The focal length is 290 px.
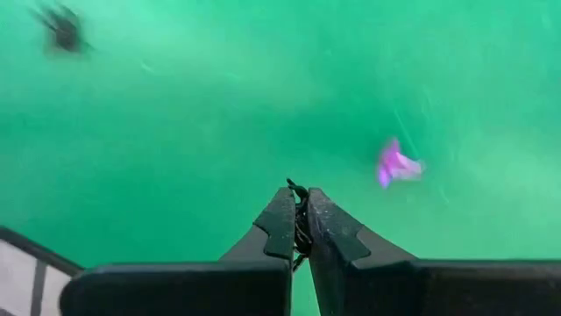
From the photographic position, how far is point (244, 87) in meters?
0.161

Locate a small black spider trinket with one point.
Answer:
(301,223)

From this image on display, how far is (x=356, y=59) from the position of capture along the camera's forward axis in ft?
0.472

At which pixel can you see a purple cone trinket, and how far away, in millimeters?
(396, 164), 151 millimeters

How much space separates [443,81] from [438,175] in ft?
0.156

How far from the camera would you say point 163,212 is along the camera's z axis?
0.637 feet

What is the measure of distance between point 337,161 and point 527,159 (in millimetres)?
90

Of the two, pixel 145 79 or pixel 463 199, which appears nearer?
pixel 463 199

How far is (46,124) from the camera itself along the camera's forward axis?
0.200 m

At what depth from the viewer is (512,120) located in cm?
13.4

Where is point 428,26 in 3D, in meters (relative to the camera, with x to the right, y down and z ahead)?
(0.070, -0.061, 0.133)

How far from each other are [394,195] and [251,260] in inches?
4.66

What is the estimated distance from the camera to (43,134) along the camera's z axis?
0.666ft

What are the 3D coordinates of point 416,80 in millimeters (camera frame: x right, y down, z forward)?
(67, -38, 140)

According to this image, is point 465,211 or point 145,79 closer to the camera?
point 465,211

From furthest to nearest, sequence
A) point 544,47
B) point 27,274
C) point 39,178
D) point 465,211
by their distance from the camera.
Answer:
1. point 27,274
2. point 39,178
3. point 465,211
4. point 544,47

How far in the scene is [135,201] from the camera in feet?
0.648

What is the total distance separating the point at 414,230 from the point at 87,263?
0.786 ft

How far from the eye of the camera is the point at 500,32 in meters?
0.127
